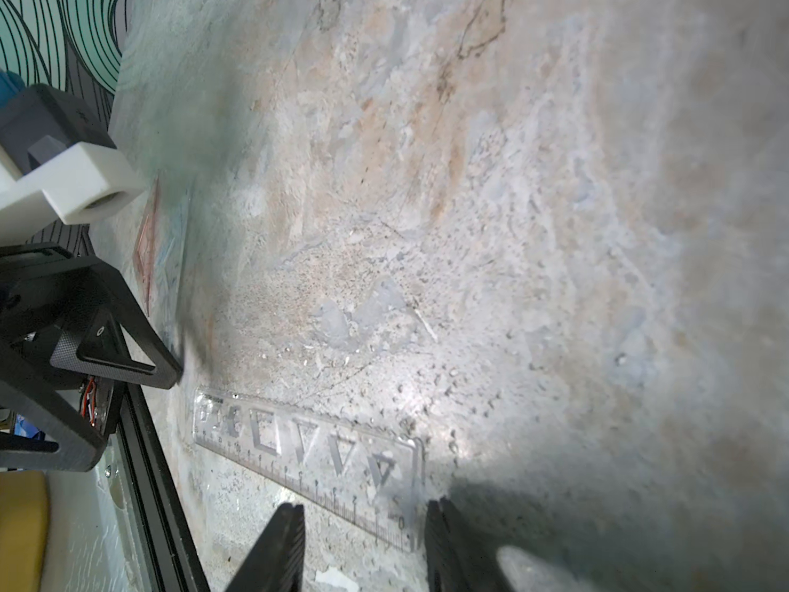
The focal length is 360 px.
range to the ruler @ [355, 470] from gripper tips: 23 millimetres.
